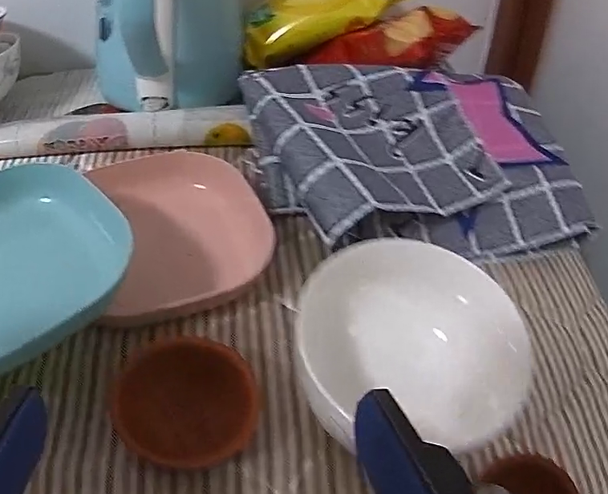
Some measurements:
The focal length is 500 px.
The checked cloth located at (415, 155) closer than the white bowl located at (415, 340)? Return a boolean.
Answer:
false
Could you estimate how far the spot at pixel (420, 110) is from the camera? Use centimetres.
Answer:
Roughly 39.2 cm.
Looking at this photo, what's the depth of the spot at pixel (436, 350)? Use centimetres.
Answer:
Somewhere near 26.8 cm.
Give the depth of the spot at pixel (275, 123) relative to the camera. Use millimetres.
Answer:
Close to 352 mm.
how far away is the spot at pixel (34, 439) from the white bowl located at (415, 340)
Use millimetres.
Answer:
About 220 mm, straight-line.
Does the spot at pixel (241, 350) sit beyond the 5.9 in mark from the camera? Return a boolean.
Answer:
true
